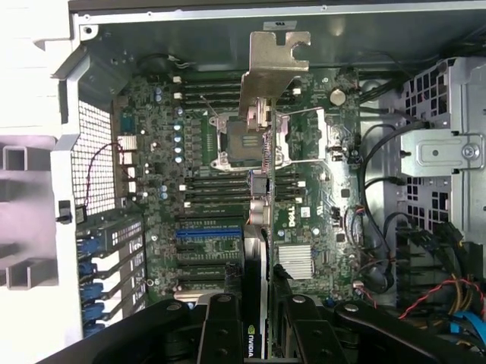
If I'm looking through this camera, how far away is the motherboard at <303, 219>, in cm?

approx. 38.7 cm

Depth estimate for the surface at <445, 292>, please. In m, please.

approx. 0.311 m

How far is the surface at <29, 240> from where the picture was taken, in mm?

approx. 406 mm

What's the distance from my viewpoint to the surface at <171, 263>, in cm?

approx. 39.2 cm

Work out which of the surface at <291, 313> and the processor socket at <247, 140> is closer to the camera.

the surface at <291, 313>

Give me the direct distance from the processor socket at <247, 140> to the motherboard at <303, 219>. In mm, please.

approx. 125 mm

